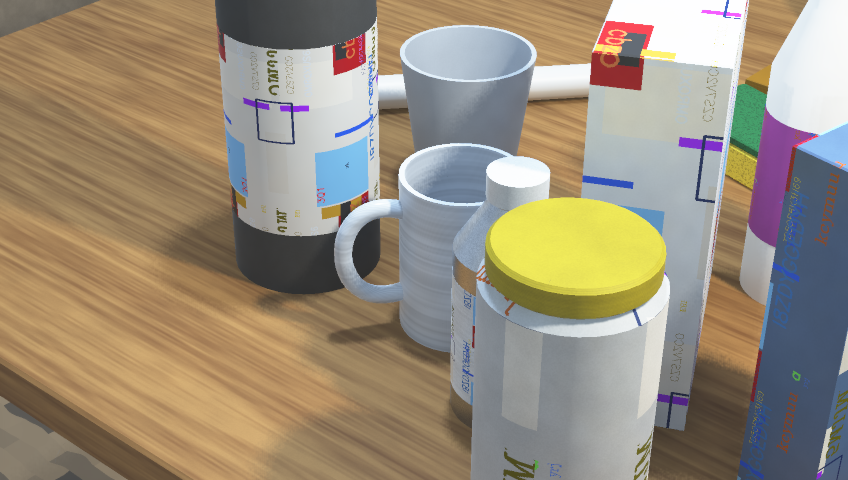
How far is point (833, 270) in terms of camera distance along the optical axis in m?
0.566

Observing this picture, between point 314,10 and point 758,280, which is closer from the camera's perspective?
point 314,10

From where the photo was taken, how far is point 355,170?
77.0 centimetres

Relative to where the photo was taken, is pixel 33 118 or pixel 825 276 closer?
pixel 825 276

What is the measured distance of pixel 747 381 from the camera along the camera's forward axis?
2.396 feet

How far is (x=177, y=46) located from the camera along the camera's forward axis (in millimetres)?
1095

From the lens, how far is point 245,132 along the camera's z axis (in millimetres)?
753

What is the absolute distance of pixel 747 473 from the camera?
0.650 m

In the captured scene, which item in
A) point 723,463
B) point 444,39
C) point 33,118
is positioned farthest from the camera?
point 33,118

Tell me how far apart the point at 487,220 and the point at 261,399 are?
0.163 m

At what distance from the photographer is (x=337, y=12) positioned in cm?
71.3

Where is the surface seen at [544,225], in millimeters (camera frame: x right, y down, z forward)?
(51, -6, 583)

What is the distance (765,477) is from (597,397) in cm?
12.4

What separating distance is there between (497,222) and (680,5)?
149mm

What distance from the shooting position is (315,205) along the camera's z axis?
768 millimetres

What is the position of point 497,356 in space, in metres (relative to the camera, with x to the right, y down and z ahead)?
(0.031, 0.049, 0.574)

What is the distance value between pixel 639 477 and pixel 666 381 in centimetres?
8.3
